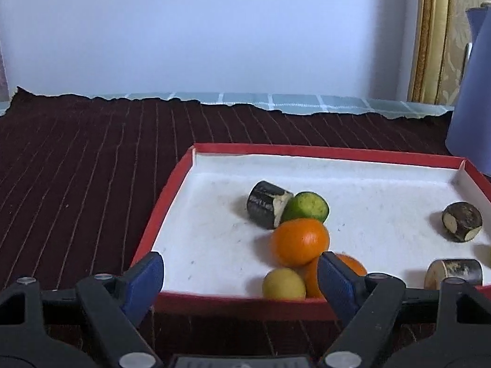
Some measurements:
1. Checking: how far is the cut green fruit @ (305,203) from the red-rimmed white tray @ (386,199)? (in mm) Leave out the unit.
109
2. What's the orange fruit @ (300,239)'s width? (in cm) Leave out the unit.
4.2
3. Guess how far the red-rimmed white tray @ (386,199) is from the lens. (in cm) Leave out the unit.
33.3
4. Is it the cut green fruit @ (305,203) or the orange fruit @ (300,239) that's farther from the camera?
cut green fruit
